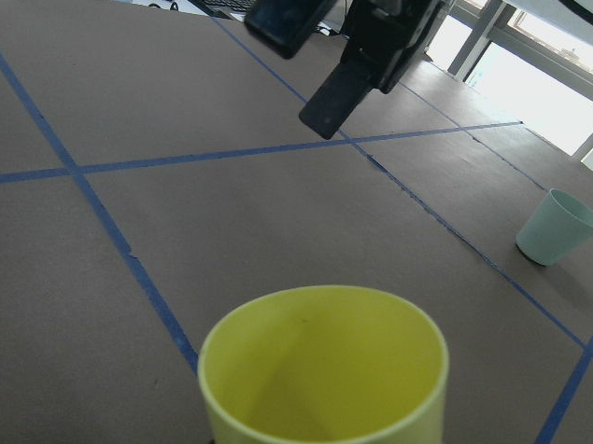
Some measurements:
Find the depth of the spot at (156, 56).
Roughly 60.2 centimeters.
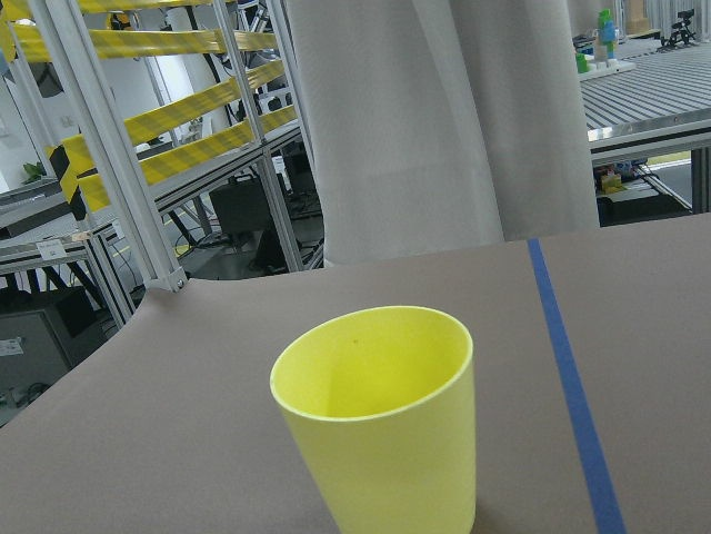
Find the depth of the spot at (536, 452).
Roughly 25.5 centimeters.
